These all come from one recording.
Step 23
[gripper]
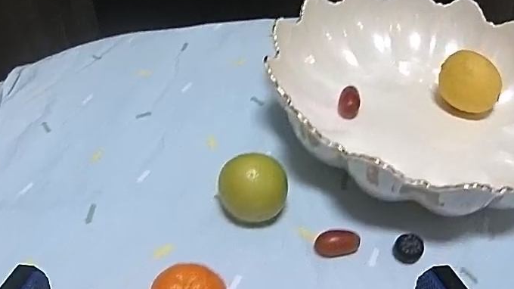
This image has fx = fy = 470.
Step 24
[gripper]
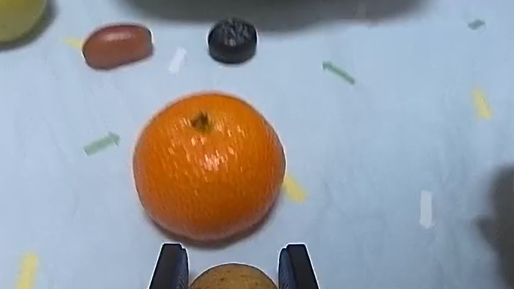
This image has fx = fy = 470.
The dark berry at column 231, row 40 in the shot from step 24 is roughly 2 centimeters across.
